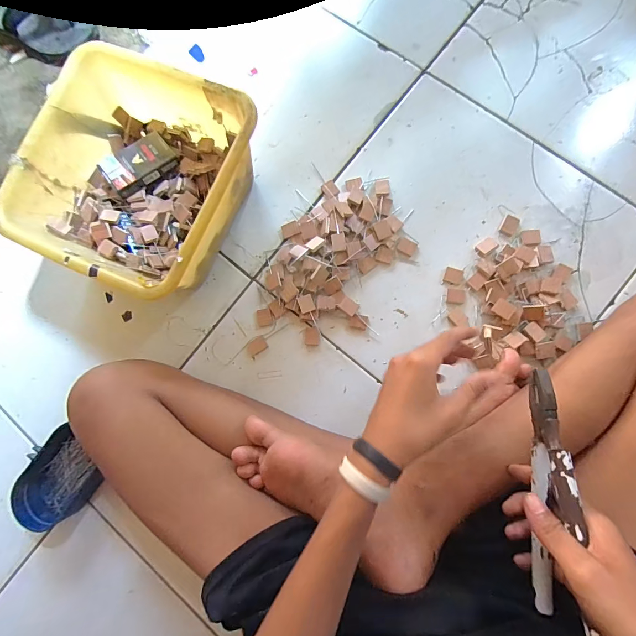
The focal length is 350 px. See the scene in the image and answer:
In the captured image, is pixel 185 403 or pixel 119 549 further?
pixel 119 549

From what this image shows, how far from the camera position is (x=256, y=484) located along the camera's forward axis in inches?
15.71

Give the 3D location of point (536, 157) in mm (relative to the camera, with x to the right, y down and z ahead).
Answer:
(305, -221, 493)

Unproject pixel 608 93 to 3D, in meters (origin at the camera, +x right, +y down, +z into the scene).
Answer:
(0.404, -0.310, 0.492)

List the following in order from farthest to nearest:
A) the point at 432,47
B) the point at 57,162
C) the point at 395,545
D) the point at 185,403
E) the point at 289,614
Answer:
the point at 432,47, the point at 57,162, the point at 185,403, the point at 395,545, the point at 289,614

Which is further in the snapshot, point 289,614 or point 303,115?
point 303,115

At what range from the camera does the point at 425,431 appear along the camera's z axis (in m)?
0.298

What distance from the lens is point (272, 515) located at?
0.390 metres

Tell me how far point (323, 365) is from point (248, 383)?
10.8 cm

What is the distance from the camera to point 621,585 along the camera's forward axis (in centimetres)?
22.8

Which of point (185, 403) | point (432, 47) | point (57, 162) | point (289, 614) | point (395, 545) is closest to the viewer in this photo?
point (289, 614)

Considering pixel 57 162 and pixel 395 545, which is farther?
pixel 57 162

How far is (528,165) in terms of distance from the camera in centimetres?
49.2

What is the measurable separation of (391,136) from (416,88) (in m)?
0.083

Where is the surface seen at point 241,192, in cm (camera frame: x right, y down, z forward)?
(-10.4, -17.3, 49.8)

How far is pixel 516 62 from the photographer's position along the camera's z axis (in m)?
0.515

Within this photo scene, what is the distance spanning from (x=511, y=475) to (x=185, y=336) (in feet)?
1.446

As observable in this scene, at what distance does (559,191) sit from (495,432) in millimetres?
344

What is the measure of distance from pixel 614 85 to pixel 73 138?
29.20 inches

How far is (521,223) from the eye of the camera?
0.477 meters

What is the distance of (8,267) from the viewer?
60.3 centimetres

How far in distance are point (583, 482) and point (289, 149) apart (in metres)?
0.558

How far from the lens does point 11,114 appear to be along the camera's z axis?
0.727 metres
